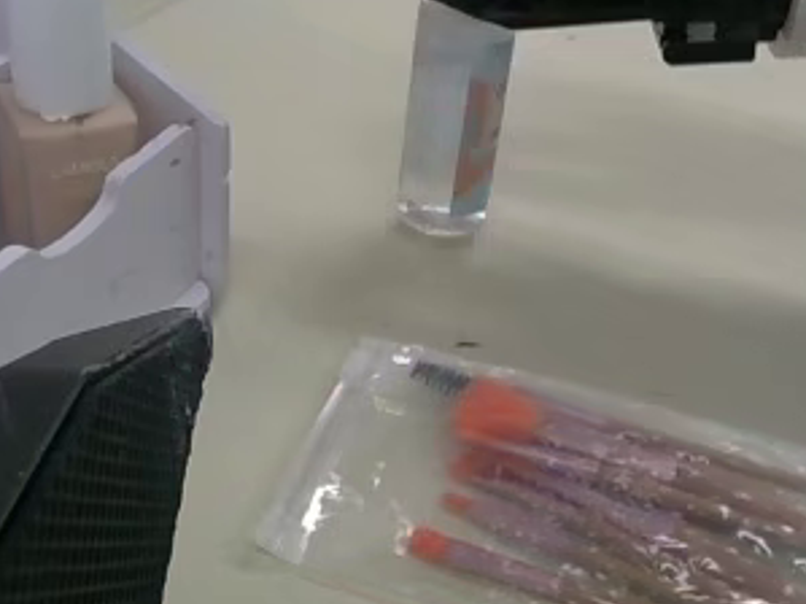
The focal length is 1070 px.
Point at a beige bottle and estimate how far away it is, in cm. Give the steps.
Location: (68, 125)
Opposite edges: (0, 83), (111, 78)
Size in pixels = sqrt((111 - 0)^2 + (83 - 78)^2) = 111 px
True size: about 2.7 cm
Depth = focal length * true size / size in pixels = 1070 * 2.7 / 111 = 26.0 cm
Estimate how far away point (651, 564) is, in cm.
26.2
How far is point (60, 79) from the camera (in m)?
0.27
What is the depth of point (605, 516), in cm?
27.3
